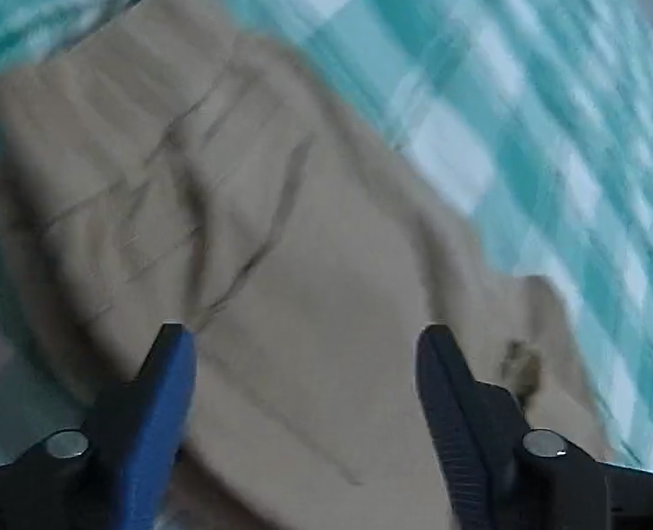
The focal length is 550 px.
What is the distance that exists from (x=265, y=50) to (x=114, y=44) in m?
0.08

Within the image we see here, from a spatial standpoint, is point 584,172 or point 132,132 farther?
point 584,172

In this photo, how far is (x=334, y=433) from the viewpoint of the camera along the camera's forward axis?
0.21m

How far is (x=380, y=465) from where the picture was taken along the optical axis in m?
0.23

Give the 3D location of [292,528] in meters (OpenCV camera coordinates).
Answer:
(-0.011, 0.093, 0.179)

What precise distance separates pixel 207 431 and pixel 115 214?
7.3 centimetres

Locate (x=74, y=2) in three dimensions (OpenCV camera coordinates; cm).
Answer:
(-9.5, -9.7, 17.6)

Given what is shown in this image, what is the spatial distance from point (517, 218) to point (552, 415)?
16.3 centimetres

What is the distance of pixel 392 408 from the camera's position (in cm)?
24.8

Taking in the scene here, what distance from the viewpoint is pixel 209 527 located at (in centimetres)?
17.6

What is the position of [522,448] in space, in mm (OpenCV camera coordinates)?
(30, 29, 79)

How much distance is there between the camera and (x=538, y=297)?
1.246 ft

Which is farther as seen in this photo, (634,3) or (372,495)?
(634,3)

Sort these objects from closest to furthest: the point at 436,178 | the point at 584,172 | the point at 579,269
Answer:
the point at 436,178
the point at 579,269
the point at 584,172

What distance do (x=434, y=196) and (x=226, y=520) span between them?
0.20 meters

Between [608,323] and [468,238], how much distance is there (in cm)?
30.2

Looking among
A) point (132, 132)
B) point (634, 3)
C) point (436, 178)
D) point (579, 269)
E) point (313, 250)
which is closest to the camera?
point (132, 132)

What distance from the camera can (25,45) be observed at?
5.96 inches

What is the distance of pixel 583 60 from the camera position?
722 millimetres

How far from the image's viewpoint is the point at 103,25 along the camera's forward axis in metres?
0.18

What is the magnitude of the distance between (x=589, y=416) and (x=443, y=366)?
14.68 inches

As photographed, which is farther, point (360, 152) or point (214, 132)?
point (360, 152)

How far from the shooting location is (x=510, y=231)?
16.67 inches
